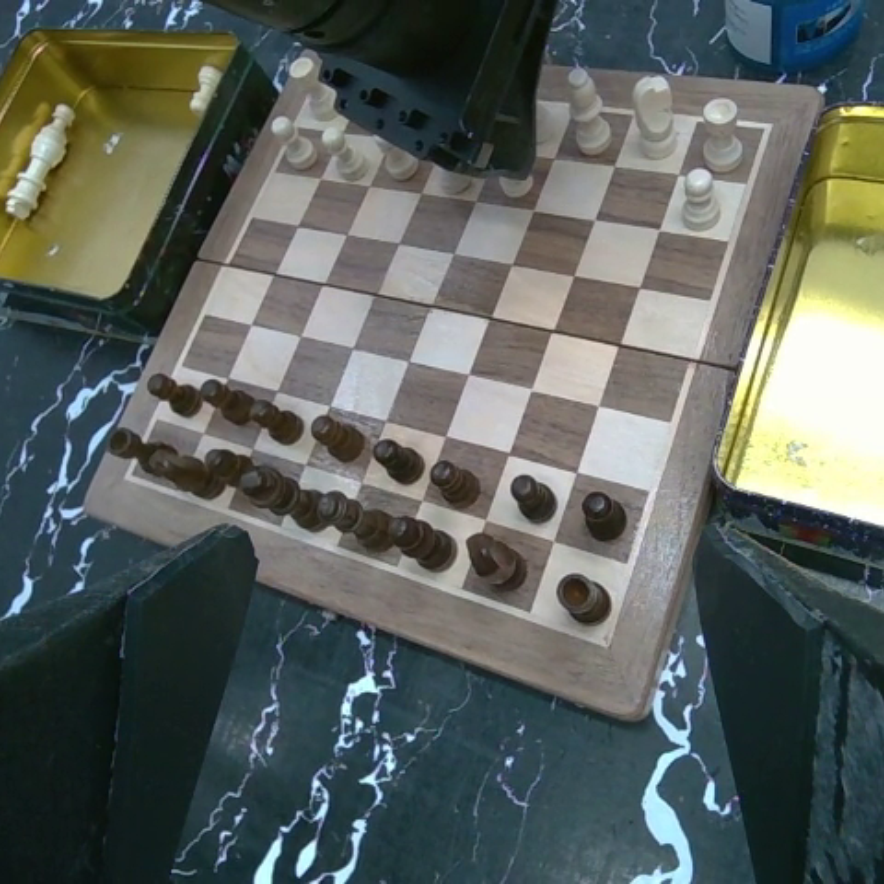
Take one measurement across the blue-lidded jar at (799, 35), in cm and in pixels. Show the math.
Physical size ≈ 5.9 cm
Opposite edges: (728, 35), (855, 35)
Size in the image = 855 − 728 = 127 px
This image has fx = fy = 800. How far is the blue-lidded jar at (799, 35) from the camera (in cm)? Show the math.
Depth = focal length × physical size / size in the image = 800 × 5.9 / 127 = 37.2 cm
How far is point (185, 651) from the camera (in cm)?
11.9
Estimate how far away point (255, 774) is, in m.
0.350
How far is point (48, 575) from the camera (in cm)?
41.5
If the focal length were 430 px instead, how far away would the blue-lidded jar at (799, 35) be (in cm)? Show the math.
Depth = focal length × physical size / size in the image = 430 × 5.9 / 127 = 20.0 cm
